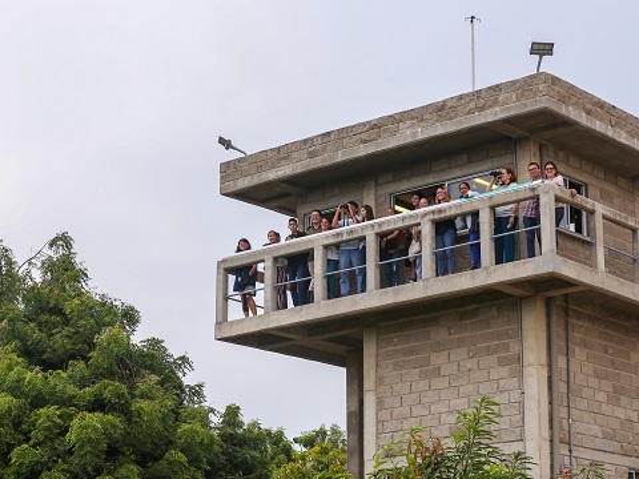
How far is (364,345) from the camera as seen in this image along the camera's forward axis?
27824 mm

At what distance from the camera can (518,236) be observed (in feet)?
84.9

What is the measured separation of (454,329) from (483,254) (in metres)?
1.85

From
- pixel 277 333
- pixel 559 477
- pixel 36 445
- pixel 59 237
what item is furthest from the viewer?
pixel 59 237

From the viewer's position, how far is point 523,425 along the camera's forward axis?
25342mm

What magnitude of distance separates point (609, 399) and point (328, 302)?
446 cm

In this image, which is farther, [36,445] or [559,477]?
[36,445]

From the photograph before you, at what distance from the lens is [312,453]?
1929 inches

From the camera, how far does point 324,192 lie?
97.8 ft

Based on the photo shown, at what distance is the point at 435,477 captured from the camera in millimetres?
22991

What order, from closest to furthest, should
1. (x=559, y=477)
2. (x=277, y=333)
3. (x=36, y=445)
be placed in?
(x=559, y=477) < (x=277, y=333) < (x=36, y=445)

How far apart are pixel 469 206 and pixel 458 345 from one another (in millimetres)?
2291

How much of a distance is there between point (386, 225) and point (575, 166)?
3.39 metres

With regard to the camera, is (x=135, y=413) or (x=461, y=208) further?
(x=135, y=413)

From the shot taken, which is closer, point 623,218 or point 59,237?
point 623,218

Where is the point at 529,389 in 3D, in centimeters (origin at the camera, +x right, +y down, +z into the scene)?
(297, 212, 2547)

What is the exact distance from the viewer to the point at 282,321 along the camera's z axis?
90.7ft

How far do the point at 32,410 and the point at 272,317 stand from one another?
809 centimetres

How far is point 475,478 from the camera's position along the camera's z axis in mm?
22535

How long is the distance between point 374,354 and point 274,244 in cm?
244

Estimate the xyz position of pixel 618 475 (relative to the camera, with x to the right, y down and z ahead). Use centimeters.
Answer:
(443, 350, 2664)

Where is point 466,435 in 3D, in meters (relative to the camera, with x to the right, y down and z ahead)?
(1.95, 2.60, 23.82)

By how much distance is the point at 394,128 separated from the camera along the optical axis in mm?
27806
